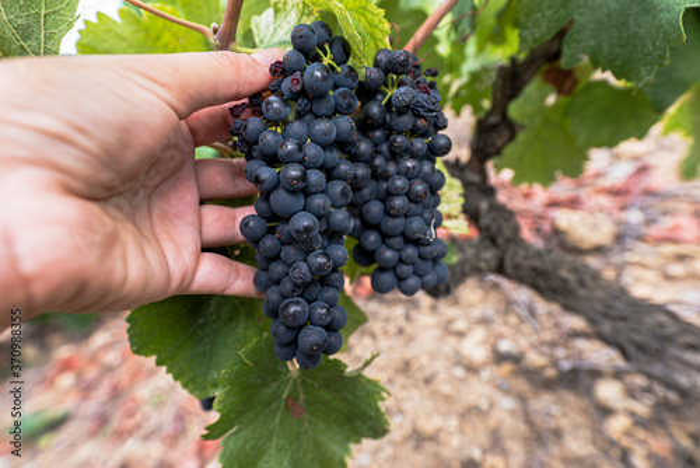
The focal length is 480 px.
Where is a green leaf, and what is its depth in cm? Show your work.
Location: (196, 336)
Edge pixels: (130, 342), (266, 328)
Span in pixels = sqrt((266 - 130)**2 + (342 - 328)**2) = 137 px
True span ~ 7.4 cm
Depth = focal length * true span / span in pixels = 480 * 7.4 / 137 = 25.9 cm
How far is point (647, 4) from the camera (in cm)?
22.4
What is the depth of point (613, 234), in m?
0.685
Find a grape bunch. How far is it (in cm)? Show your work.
Location: (339, 184)
Edge pixels: (314, 366), (347, 44)
Span in pixels = sqrt((347 - 314)**2 + (366 - 44)**2) = 324 px
True span ~ 13.1 cm
Depth = focal length * true span / span in pixels = 480 * 13.1 / 324 = 19.4 cm
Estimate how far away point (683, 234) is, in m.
0.650
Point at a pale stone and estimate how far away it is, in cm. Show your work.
Location: (584, 229)
Edge pixels: (553, 223), (616, 236)
Span in pixels = sqrt((616 - 553)**2 + (236 - 223)**2) = 64 px
True span ~ 9.4 cm
Depth = focal length * true span / span in pixels = 480 * 9.4 / 64 = 70.5 cm
